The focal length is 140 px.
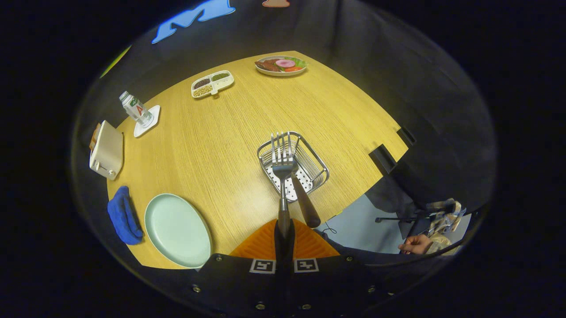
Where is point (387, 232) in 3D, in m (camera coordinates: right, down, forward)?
(0.899, 0.692, 0.916)

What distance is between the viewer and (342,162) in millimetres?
297

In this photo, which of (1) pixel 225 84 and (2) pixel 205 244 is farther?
(1) pixel 225 84

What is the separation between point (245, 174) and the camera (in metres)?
0.29

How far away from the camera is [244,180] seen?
28.1cm

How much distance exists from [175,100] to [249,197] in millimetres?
539

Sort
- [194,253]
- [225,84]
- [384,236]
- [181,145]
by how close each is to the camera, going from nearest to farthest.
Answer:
[194,253]
[181,145]
[225,84]
[384,236]

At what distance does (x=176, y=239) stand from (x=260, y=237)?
276mm

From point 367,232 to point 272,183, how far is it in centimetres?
113.8

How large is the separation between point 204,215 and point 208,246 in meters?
0.08

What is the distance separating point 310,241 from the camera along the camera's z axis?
0.312 feet

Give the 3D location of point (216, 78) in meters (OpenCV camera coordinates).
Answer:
(-0.269, -0.384, 0.416)

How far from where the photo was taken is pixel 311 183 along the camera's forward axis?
0.901 feet

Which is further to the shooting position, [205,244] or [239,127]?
[239,127]

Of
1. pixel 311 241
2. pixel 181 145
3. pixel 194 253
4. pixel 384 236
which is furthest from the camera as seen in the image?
pixel 384 236

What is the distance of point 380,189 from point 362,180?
0.80 meters

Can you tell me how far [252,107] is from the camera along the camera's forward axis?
14.54 inches

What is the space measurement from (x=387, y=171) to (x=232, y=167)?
34.3 centimetres

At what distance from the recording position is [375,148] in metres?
0.31

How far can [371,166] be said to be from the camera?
0.963 ft

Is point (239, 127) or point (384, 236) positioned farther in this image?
point (384, 236)

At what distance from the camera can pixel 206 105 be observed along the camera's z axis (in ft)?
1.25

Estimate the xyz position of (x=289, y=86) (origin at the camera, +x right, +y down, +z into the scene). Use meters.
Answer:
(0.011, -0.293, 0.408)
